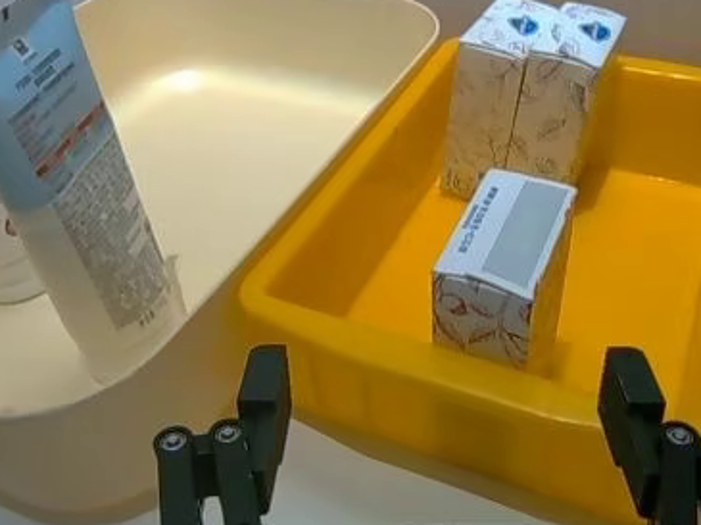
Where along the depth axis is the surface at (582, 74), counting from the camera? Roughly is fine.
About 0.35 m.
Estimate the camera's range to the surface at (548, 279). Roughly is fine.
About 0.26 m.
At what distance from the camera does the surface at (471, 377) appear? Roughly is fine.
About 0.26 m.
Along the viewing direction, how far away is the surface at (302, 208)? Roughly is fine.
About 0.33 m.
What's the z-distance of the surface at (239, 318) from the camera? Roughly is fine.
About 0.31 m.
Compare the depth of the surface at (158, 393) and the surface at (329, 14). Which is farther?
The surface at (329, 14).
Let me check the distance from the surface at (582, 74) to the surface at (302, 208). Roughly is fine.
About 0.15 m.
